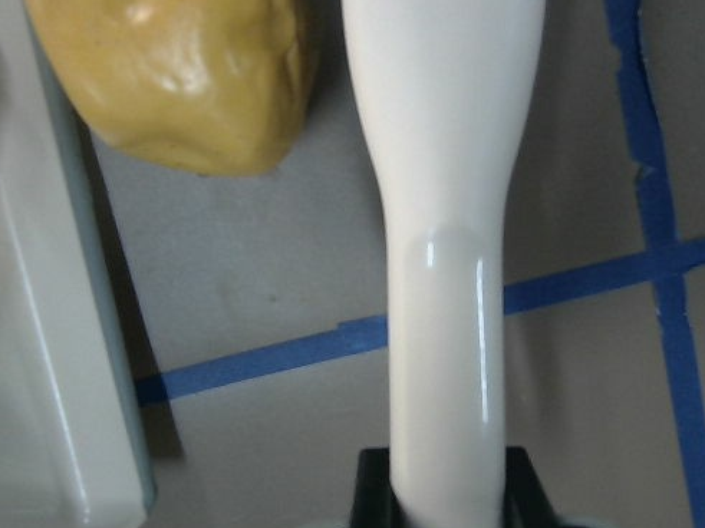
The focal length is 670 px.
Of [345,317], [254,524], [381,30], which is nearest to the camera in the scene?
[381,30]

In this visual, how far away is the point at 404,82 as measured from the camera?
12.9cm

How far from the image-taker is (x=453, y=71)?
12.6 centimetres

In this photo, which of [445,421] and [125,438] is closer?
[445,421]

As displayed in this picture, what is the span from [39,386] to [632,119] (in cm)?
20.1

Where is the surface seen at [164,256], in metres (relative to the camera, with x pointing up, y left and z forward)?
(0.002, 0.057, 0.205)

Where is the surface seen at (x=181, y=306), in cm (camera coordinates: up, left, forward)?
(-1.3, 5.3, 21.0)

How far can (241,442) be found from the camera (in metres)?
0.225

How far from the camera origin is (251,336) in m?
0.212

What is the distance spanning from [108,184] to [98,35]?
0.072 metres

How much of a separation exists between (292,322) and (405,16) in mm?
110

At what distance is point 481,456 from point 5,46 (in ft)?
0.546

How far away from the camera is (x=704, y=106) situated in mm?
181

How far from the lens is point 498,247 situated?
0.446ft

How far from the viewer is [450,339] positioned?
0.131 m

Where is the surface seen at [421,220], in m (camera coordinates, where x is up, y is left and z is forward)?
(0.009, -0.014, 0.132)

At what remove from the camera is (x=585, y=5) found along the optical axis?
17.5 centimetres

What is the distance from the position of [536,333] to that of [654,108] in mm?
75

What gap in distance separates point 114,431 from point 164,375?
0.088ft

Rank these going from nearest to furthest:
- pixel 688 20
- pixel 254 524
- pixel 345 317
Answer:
pixel 688 20 → pixel 345 317 → pixel 254 524

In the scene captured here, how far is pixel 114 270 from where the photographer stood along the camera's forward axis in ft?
0.686

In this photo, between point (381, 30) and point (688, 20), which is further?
point (688, 20)

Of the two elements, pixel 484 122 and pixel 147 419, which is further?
pixel 147 419
